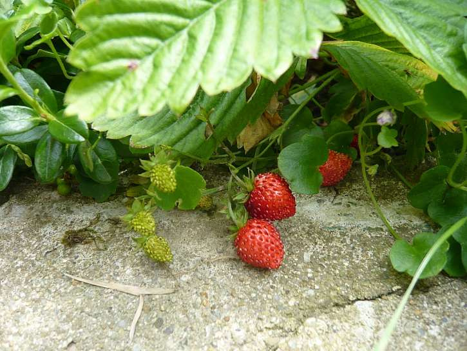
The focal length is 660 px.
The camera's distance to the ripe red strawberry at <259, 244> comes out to 0.23 m.
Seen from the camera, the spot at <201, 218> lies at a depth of 0.26 m.
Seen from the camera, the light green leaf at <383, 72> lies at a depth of 0.25 m.
